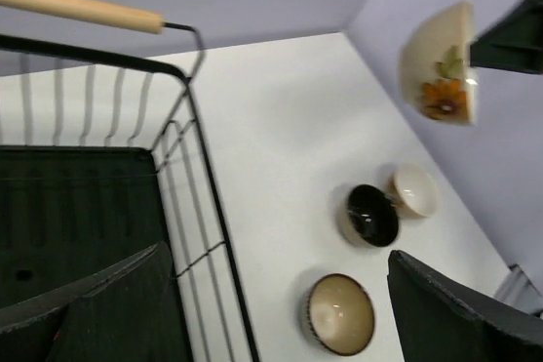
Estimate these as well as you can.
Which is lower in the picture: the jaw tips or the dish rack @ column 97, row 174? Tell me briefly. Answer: In the picture, the jaw tips appear lower than the dish rack @ column 97, row 174.
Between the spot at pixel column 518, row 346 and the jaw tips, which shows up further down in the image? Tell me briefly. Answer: In the image, the spot at pixel column 518, row 346 appears further down.
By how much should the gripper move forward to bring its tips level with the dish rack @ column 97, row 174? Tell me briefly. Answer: 24.6 centimetres or so.
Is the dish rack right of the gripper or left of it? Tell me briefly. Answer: Left.
